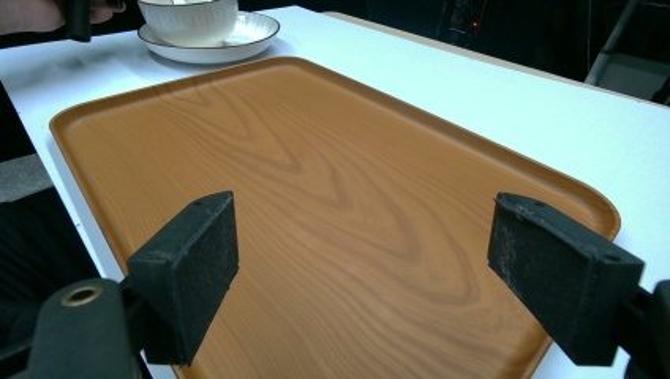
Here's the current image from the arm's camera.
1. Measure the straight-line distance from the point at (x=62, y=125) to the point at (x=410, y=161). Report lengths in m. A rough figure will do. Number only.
0.30
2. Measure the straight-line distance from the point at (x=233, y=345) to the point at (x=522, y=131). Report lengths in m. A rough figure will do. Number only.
0.31
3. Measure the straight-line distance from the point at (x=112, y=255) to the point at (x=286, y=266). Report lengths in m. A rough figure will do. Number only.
0.10
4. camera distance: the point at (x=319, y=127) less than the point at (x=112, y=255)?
No
